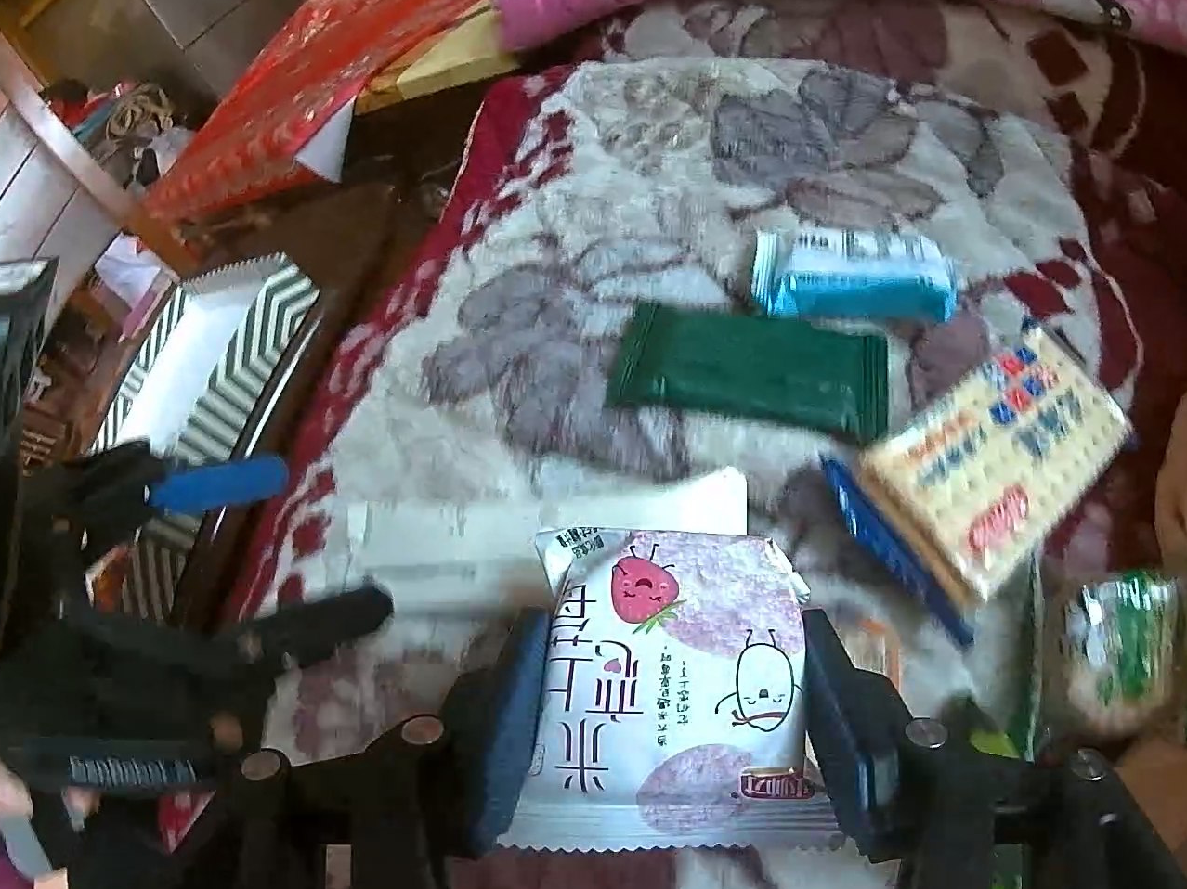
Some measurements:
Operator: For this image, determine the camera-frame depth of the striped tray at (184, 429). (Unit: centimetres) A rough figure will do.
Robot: The depth is 22 cm.
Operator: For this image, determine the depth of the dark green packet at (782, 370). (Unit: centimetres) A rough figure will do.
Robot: The depth is 19 cm.
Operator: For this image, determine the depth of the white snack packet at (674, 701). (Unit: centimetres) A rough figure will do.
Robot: The depth is 10 cm.
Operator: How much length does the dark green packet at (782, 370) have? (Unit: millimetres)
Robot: It comes to about 98 mm.
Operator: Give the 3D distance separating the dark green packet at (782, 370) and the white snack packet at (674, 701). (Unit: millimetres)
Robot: 128 mm
